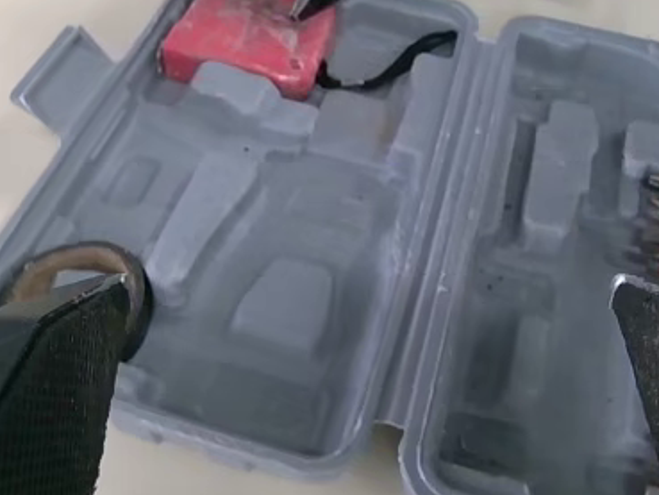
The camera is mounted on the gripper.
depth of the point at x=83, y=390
8.3 cm
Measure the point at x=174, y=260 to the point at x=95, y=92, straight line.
7.4 cm
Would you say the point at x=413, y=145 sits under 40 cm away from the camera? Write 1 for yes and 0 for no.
1
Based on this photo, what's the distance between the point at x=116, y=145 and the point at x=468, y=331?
13.5 cm
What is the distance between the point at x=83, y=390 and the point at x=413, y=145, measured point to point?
17.7 cm
